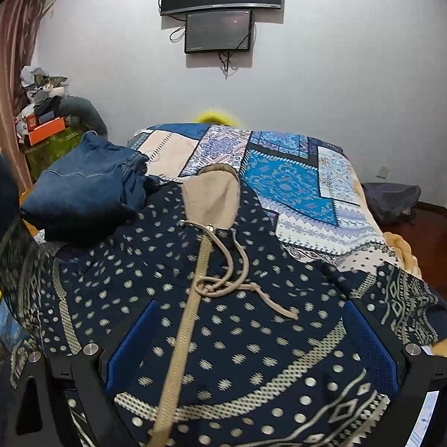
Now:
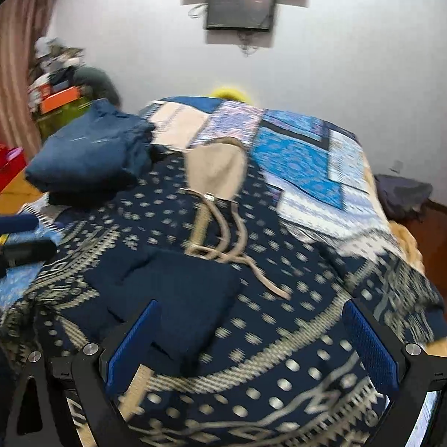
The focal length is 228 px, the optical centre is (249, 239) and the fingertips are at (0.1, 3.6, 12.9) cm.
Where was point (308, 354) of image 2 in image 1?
[324, 370]
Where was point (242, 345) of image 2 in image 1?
[260, 369]
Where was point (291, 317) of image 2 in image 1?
[303, 338]
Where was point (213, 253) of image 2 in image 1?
[220, 282]
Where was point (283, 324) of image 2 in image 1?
[296, 344]
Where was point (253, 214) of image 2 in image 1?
[253, 240]
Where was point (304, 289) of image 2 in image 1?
[310, 309]
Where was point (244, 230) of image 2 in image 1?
[245, 257]
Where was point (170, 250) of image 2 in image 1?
[177, 283]
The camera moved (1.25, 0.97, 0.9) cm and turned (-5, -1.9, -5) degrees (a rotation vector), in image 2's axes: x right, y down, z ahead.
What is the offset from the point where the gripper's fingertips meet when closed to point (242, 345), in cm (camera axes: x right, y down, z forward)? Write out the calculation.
In image 1: (260, 369)
Lens distortion: large, but it has little effect on this depth
Corrected for the turn = (260, 369) rotated by (5, 1.9, 5) degrees = (257, 345)
Parallax in x = 257 − 242 = 15 px
Pixels from centre = 257 − 249 = 8 px
Depth = (focal length × move right − pixels from centre × move ahead) / parallax = (228 × 1.25 − 8 × 0.9) / 15 = (285 − 7.2) / 15 = 277.8 / 15 = 18.5 cm
Right of the camera ≈ -0.6 cm
Down from the camera ≈ 9.3 cm
From the fingertips = (right, down, depth) − fingertips = (-0.6, 9.3, 18.5) − (0.1, 3.6, 12.9) = (-0.7, 5.7, 5.6) cm
Between the fingers? no
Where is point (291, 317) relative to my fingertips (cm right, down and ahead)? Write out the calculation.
In image 1: (303, 338)
Lens distortion: too large to triangulate
Depth ≈ 20.2 cm
Right of the camera ≈ 4.0 cm
Down from the camera ≈ 7.4 cm
From the fingertips = (right, down, depth) − fingertips = (4.0, 7.4, 20.2) − (0.1, 3.6, 12.9) = (3.9, 3.8, 7.3) cm
Between the fingers? no
